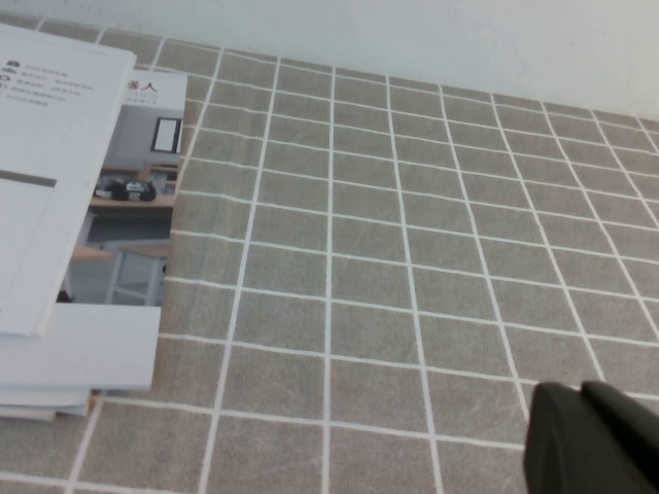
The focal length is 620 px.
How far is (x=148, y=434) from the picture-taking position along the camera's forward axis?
0.260m

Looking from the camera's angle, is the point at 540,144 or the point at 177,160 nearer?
the point at 177,160

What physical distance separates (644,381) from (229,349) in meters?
0.229

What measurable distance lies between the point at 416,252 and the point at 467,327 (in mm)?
62

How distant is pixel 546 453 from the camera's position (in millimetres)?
103

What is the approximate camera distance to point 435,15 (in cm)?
53.1

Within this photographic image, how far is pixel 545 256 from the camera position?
415 mm

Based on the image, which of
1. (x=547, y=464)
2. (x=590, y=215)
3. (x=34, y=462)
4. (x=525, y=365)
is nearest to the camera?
(x=547, y=464)

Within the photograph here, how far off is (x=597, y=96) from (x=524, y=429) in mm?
403

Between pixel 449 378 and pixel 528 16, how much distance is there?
36.1cm

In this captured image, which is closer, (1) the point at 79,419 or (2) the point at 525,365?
(1) the point at 79,419

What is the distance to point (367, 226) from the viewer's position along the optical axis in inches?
15.60

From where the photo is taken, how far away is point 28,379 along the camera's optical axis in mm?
258

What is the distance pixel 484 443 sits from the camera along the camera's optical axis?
29.4cm

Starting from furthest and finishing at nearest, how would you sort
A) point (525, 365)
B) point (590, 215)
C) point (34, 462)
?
point (590, 215) > point (525, 365) > point (34, 462)

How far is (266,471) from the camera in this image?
259 millimetres

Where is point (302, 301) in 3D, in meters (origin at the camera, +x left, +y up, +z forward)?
(0.014, -0.022, 0.336)

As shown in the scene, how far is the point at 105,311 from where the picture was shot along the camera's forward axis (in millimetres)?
292

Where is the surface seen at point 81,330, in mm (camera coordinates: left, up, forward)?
(110, -31, 281)

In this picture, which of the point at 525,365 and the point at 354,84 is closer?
the point at 525,365

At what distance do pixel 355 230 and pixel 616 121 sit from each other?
34.9 centimetres

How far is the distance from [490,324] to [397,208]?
106 mm

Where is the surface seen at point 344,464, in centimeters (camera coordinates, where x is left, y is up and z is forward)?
(-0.7, -8.8, 27.0)
